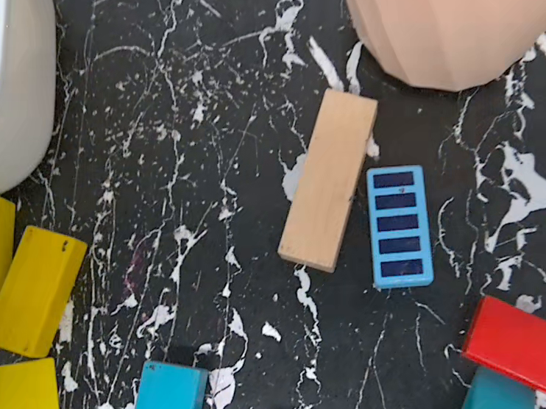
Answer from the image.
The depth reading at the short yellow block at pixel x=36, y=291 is 25.6 cm.
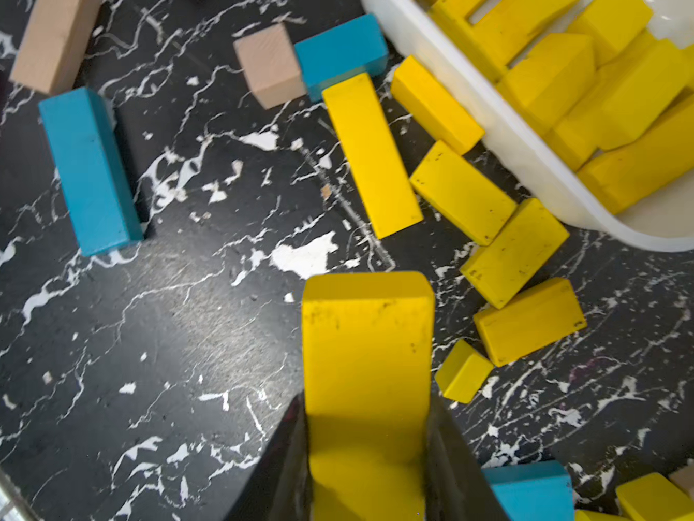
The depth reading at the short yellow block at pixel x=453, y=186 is 20.7 cm.
